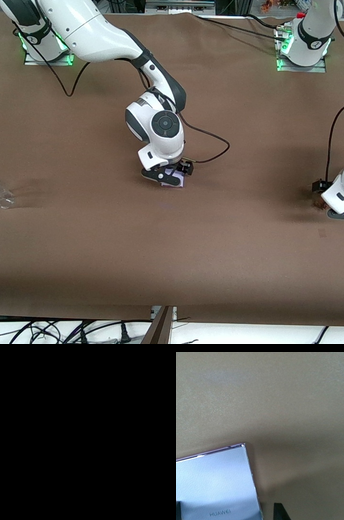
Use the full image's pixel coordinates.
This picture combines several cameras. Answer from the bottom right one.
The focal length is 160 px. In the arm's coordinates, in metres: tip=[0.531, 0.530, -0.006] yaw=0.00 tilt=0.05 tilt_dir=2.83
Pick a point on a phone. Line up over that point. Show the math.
Phone: at (215, 494)
Where the gripper would land: (228, 507)
Error right in the picture ≈ -0.010 m
Error up in the picture ≈ 0.020 m
Picture right, in the arm's axes = (cos(yaw), sin(yaw)) = (cos(0.00), sin(0.00)) = (1.000, 0.000)
Picture up, in the arm's axes = (-sin(yaw), cos(yaw)) = (0.000, 1.000)
Move = error right × picture right + error up × picture up = -0.010 × (1.000, 0.000) + 0.020 × (0.000, 1.000) = (-0.010, 0.020) m
Target = tip + move = (0.531, 0.530) + (-0.010, 0.020) = (0.521, 0.550) m
Length of the move = √((-0.010)² + 0.020²) = 0.022 m
Lined up before the move (within 0.02 m)? 0.022 ≥ 0.02, so no
